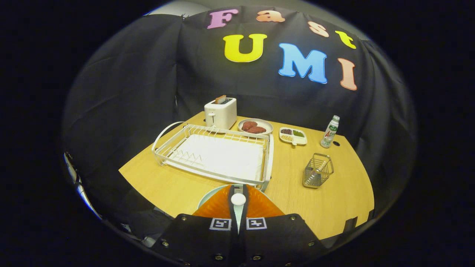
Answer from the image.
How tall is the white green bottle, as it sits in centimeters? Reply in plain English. It stands 19.6 cm high.
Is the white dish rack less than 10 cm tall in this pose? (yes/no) Yes
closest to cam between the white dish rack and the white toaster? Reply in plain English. Going with the white dish rack.
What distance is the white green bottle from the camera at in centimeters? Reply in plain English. The white green bottle sits about 50.7 cm away.
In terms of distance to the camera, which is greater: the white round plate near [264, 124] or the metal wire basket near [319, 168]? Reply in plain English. The white round plate is further.
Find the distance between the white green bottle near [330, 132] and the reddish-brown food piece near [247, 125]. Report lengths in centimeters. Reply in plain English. Around 47.1 cm.
